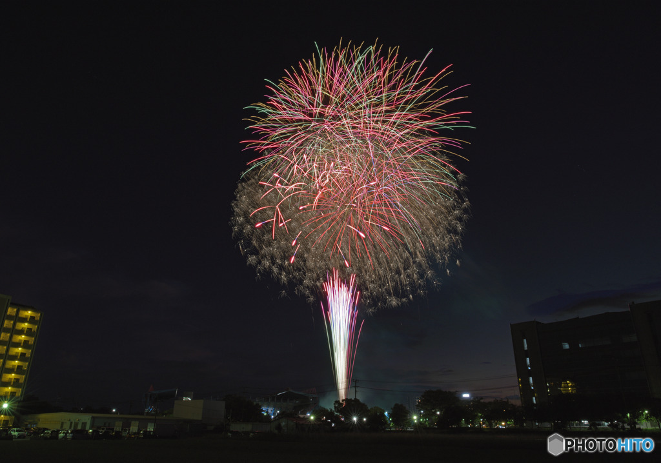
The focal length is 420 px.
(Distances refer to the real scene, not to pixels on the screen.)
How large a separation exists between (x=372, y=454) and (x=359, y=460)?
5.14 m

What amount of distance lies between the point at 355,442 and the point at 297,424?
33969 mm

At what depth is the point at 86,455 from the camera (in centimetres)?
2727

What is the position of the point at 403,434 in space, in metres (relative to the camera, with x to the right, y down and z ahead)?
(11.33, 31.77, 64.81)

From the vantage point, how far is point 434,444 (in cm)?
4291

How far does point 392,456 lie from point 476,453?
7.13 m

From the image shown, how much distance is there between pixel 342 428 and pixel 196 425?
26.4m

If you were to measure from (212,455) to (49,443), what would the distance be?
23.5m

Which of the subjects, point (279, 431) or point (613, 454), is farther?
point (279, 431)

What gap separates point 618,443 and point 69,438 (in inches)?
2313

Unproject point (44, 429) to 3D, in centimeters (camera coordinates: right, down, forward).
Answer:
(-3913, 2713, 5678)

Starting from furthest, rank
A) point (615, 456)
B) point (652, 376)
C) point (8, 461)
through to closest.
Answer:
point (652, 376) → point (615, 456) → point (8, 461)

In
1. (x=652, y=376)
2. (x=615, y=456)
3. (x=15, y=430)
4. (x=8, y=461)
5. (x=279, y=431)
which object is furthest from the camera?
(x=652, y=376)

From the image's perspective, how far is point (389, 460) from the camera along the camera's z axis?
87.4 feet

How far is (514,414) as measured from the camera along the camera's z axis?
7725cm

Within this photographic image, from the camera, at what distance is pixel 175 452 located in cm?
3194

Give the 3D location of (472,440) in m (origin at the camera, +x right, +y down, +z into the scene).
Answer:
(15.45, 22.85, 45.31)

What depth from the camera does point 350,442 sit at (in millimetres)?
45062

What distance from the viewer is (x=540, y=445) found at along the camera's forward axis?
3609 cm

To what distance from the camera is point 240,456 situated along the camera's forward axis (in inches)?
1117

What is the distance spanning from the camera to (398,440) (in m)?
49.5

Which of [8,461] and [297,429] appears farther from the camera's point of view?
[297,429]

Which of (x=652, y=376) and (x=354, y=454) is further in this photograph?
(x=652, y=376)
